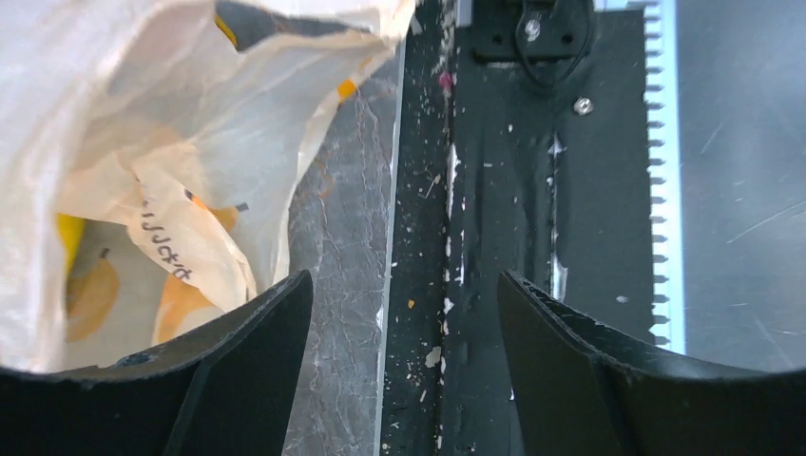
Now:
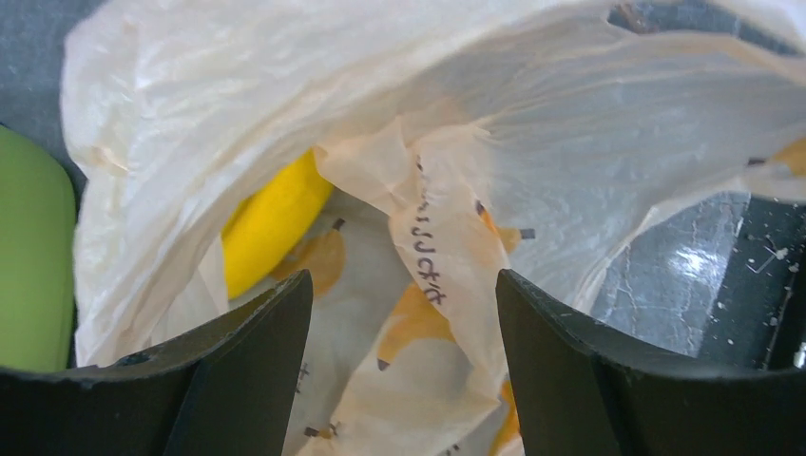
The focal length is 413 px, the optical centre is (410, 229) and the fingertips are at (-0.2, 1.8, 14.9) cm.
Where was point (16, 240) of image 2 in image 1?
out of view
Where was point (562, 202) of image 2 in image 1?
[258, 178]
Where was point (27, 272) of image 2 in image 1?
out of view
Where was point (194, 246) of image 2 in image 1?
out of view
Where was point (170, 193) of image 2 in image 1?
out of view
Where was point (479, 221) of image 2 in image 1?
[192, 205]
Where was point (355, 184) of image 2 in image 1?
[86, 208]
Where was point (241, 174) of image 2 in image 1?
out of view
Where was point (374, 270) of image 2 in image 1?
[144, 279]
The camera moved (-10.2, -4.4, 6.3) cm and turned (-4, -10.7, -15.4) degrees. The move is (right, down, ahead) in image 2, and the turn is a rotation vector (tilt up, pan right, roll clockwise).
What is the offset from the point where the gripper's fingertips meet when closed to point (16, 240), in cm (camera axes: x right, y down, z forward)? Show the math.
Same point in image 1: out of view, so can't triangulate
Estimated depth ≈ 23.9 cm
Right of the camera ≈ -23.0 cm
Down from the camera ≈ 0.6 cm
From the fingertips = (right, down, depth) - fingertips = (-23.0, 0.6, 23.9) - (-0.2, 1.8, 14.9) = (-22.8, -1.2, 9.0) cm
Between the fingers? no
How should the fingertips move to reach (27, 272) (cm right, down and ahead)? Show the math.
Same point in image 1: out of view, so can't triangulate
Estimated depth ≈ 24.4 cm
Right of the camera ≈ -22.9 cm
Down from the camera ≈ 2.5 cm
From the fingertips = (right, down, depth) - fingertips = (-22.9, 2.5, 24.4) - (-0.2, 1.8, 14.9) = (-22.7, 0.7, 9.5) cm
Between the fingers? no
